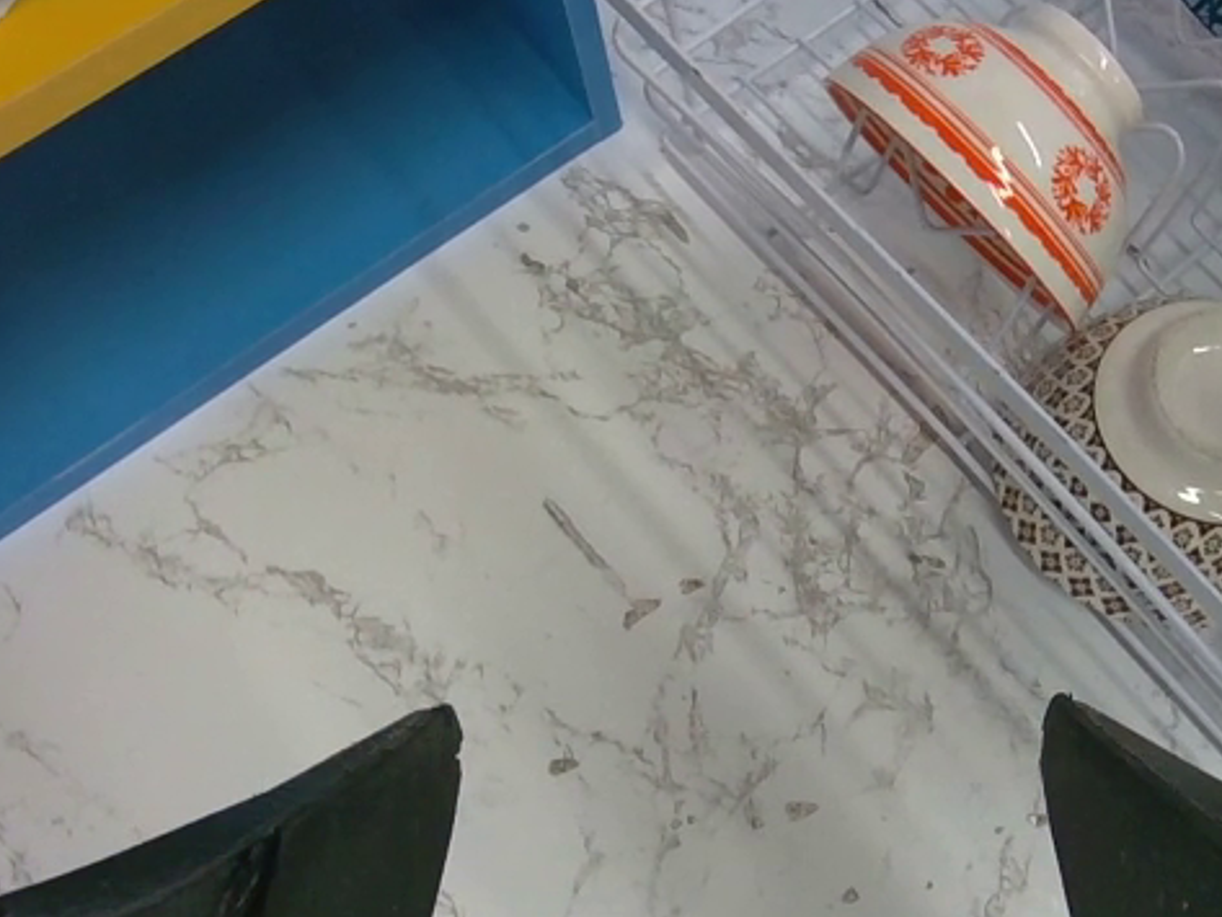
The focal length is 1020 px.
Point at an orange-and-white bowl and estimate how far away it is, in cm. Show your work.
Position in the image: (1006, 120)
Endpoints: (918, 28), (1124, 234)
Size in pixels = √((1124 - 918)² + (234 - 28)²) = 291 px
Real size ≈ 8.4 cm
Distance = focal length × real size / size in pixels = 1020 × 8.4 / 291 = 29.4 cm
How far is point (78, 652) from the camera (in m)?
0.374
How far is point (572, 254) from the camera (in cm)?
41.1
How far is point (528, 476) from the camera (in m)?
0.388
